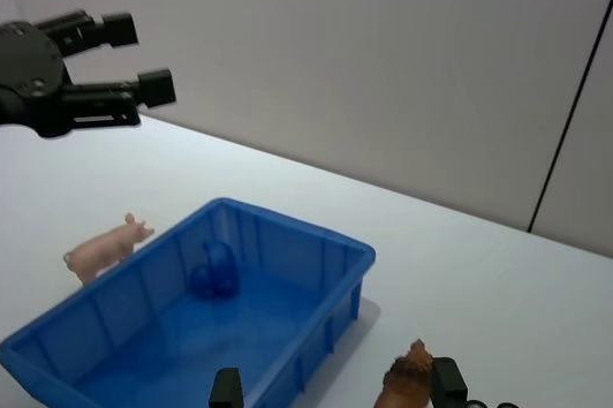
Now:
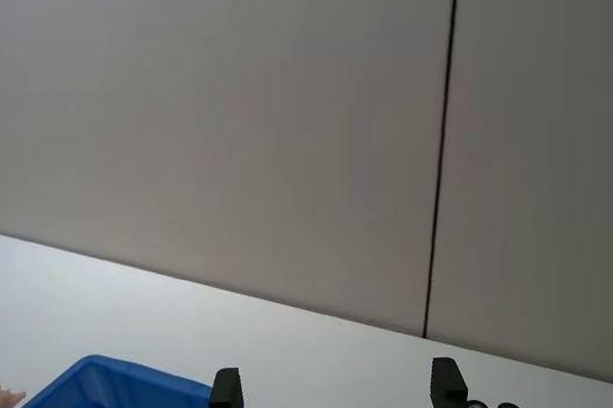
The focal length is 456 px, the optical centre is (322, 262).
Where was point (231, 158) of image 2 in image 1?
[358, 26]
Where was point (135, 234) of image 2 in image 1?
[237, 107]
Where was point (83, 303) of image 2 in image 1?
[187, 167]
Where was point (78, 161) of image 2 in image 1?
[190, 24]
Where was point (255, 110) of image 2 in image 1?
out of view
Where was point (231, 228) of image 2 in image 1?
[342, 105]
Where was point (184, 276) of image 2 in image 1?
[282, 154]
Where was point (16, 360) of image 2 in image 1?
[131, 207]
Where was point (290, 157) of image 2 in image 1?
[426, 27]
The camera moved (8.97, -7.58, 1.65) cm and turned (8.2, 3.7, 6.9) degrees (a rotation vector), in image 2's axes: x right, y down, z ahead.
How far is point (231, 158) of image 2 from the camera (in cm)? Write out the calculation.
In image 1: (358, 26)
Lens distortion: small
With the camera's turn undone = (358, 26) rotated by (-8.2, -3.7, -6.9) degrees = (304, 103)
Disparity in x = 304 - 231 = 73 px
Pixels from centre = 304 - 322 = -18 px
Depth = (focal length * move right - pixels from centre * move ahead) / disparity = (456 * 8.97 - (-18) * 1.65) / 73 = (4090.32 - (-29.7)) / 73 = 4120.02 / 73 = 56.4 cm
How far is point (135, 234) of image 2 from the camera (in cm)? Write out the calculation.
In image 1: (237, 107)
Lens distortion: small
With the camera's turn undone = (237, 107) rotated by (-8.2, -3.7, -6.9) degrees = (196, 188)
Disparity in x = 196 - 135 = 61 px
Pixels from centre = 196 - 322 = -126 px
Depth = (focal length * move right - pixels from centre * move ahead) / disparity = (456 * 8.97 - (-126) * 1.65) / 61 = (4090.32 - (-207.9)) / 61 = 4298.22 / 61 = 70.5 cm
